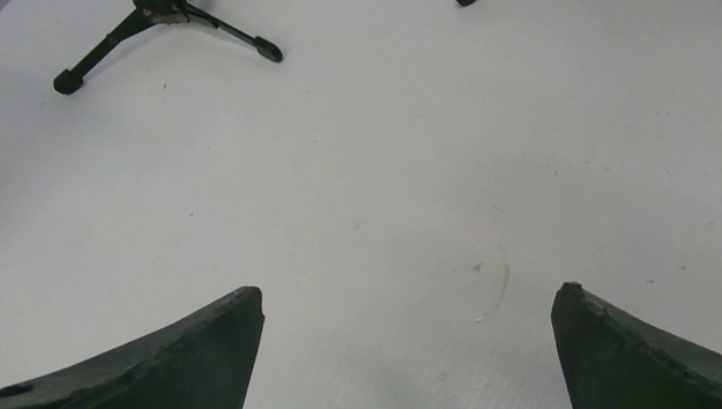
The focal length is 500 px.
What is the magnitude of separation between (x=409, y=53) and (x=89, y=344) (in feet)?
0.934

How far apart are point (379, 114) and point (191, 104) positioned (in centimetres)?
16.0

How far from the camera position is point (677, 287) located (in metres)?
0.222

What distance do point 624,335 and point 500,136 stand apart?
213 millimetres

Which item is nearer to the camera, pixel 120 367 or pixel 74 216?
pixel 120 367

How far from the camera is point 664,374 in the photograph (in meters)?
0.078

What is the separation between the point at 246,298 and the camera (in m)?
0.138

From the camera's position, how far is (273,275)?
30.6cm

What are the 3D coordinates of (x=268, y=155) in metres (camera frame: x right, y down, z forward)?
(-0.062, -0.033, 0.353)

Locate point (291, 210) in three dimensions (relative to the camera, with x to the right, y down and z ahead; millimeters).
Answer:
(-43, 4, 323)

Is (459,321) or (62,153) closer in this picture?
(459,321)

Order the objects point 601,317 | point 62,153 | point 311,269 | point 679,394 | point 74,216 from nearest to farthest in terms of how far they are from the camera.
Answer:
point 679,394, point 601,317, point 311,269, point 74,216, point 62,153

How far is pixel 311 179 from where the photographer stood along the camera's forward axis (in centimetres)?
33.0

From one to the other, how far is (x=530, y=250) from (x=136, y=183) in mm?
286

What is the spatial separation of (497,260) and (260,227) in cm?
15.2

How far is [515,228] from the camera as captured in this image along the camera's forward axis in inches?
10.44

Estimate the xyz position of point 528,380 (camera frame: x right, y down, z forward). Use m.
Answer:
(0.080, 0.084, 0.227)

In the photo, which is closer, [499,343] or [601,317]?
[601,317]

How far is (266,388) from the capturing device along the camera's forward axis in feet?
0.895

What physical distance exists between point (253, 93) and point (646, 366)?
348 mm

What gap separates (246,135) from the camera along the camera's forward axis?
36.8cm

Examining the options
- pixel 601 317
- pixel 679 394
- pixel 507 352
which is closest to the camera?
pixel 679 394

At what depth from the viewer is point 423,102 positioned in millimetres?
328
